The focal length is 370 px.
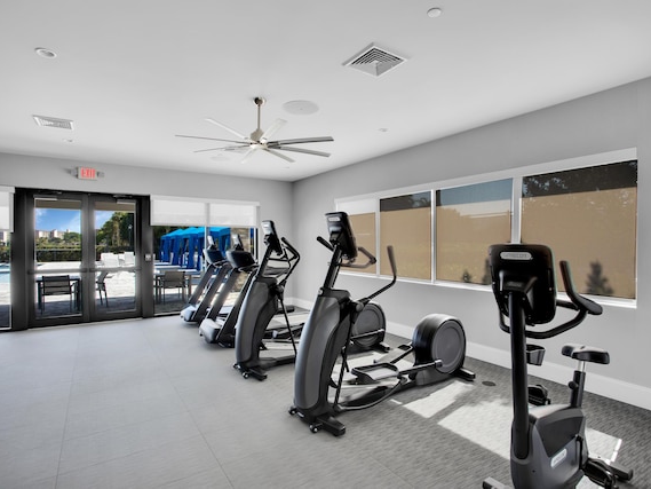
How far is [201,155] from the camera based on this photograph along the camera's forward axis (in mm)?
6081

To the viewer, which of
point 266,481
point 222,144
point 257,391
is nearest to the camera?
point 266,481

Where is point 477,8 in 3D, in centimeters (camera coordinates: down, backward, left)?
(-149, -232, -96)

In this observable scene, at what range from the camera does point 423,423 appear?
300cm

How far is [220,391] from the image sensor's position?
12.0 feet

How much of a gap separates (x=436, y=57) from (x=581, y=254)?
2.56 m

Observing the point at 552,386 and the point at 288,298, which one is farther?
the point at 288,298

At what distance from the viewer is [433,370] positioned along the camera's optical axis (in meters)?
3.75

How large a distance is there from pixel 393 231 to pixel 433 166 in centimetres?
133

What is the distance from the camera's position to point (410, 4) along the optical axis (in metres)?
2.27

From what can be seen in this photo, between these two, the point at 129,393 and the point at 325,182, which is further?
the point at 325,182

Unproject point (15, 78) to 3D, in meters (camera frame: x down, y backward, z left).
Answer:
(-1.48, -3.28, 2.76)

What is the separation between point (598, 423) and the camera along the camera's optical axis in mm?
3003

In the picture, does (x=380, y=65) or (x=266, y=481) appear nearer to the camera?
(x=266, y=481)

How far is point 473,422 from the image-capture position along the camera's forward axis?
3.01 m

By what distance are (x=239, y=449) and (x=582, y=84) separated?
14.1 feet

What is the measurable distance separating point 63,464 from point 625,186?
5150 millimetres

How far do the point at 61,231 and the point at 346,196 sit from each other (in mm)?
5121

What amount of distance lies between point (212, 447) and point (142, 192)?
5.59m

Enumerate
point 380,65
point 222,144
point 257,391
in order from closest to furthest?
1. point 380,65
2. point 257,391
3. point 222,144

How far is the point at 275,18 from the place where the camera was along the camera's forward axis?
244cm

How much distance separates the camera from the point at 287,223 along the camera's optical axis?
8.61 metres

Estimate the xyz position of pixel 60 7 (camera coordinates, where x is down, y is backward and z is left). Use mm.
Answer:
(-1477, -2297, 1655)
